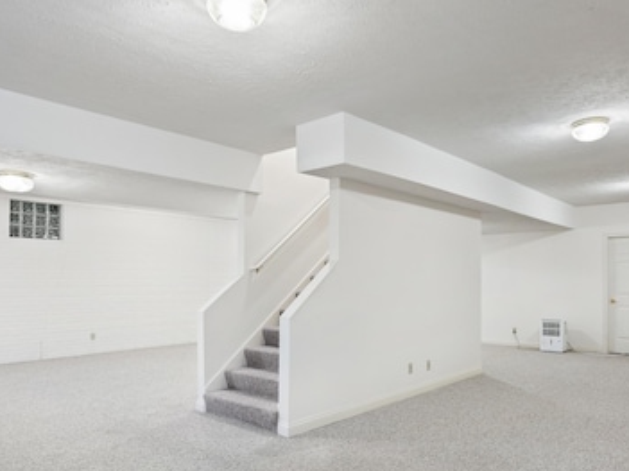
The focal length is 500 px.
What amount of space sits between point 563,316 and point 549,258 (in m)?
1.03

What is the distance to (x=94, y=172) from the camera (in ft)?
14.5

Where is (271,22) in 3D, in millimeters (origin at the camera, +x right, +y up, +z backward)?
(-226, 1063, -2554)

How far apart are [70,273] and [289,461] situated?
552cm

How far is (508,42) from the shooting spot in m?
2.85

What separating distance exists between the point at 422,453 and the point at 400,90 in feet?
8.31

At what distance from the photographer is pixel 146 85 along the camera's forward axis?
3346 mm

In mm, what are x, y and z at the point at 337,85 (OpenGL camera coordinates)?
(141, 987, -3380)

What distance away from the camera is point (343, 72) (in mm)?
3182

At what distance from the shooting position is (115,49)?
9.24 feet

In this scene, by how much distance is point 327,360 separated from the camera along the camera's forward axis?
4.23 m

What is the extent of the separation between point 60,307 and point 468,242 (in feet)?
19.5

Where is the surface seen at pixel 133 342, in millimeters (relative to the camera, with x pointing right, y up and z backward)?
(-3046, -1810, -8052)

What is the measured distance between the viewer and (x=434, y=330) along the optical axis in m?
5.76

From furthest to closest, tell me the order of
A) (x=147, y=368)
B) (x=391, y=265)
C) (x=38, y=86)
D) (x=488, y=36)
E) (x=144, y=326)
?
(x=144, y=326) → (x=147, y=368) → (x=391, y=265) → (x=38, y=86) → (x=488, y=36)

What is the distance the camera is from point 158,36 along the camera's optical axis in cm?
268

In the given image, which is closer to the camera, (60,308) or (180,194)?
(180,194)

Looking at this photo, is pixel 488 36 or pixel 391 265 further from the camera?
pixel 391 265

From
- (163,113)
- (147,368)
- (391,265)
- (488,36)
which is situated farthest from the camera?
(147,368)

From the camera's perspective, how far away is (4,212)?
6701 millimetres

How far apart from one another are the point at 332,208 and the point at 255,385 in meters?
1.78

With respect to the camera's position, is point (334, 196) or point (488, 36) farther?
point (334, 196)

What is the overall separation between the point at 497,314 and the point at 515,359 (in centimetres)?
186
